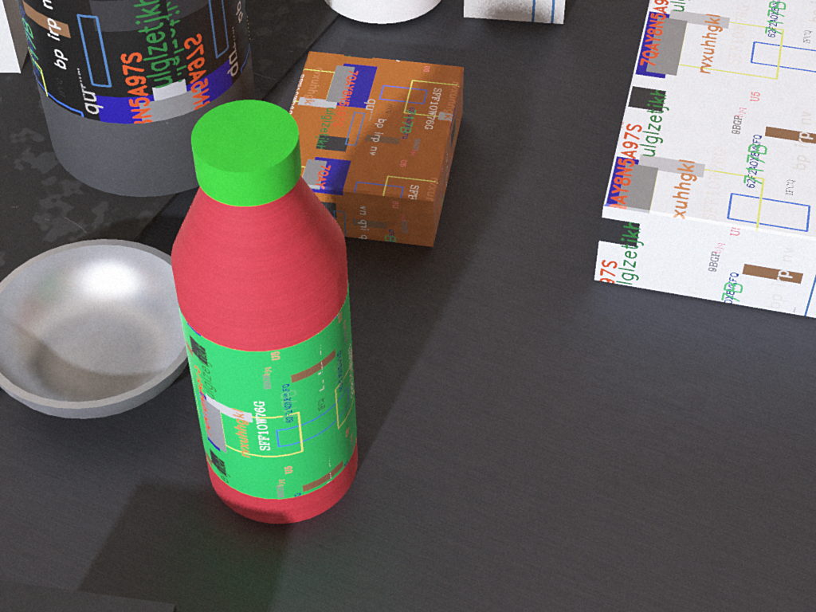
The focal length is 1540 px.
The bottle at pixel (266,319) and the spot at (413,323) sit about 15 centimeters from each other.
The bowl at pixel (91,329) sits 58 centimeters from the camera.
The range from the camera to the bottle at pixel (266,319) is 45 centimeters.
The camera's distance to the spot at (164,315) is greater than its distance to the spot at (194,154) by 15 centimeters.
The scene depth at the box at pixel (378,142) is 62 centimeters.
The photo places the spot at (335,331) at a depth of 47 centimeters.
